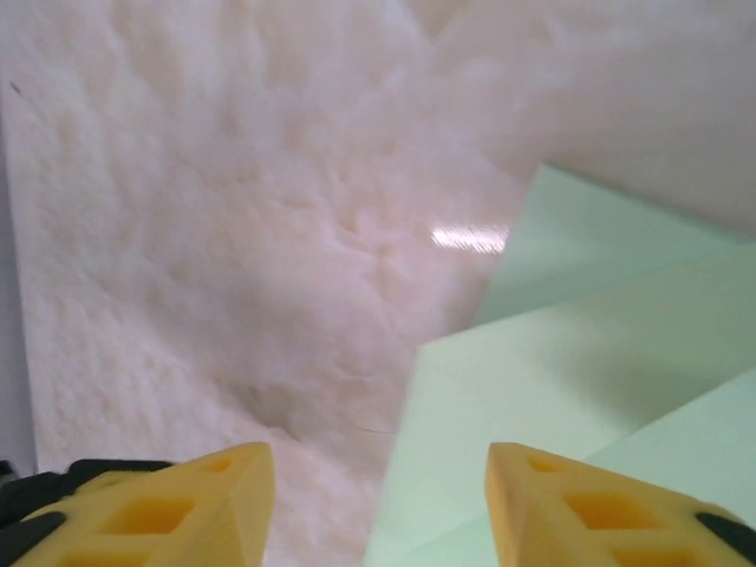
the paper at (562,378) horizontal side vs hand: right
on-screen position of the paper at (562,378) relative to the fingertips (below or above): above
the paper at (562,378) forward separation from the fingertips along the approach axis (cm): 5
